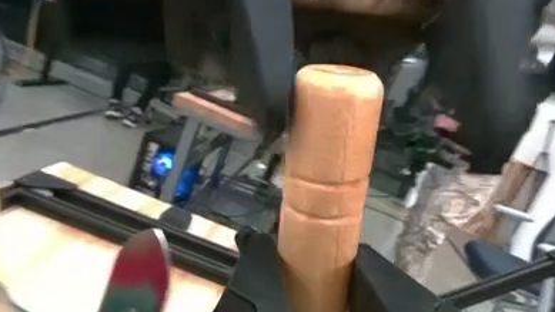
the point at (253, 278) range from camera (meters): 0.082
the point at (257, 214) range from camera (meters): 2.636
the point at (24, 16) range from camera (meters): 4.498
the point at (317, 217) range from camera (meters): 0.090
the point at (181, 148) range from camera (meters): 1.888
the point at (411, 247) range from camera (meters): 2.202
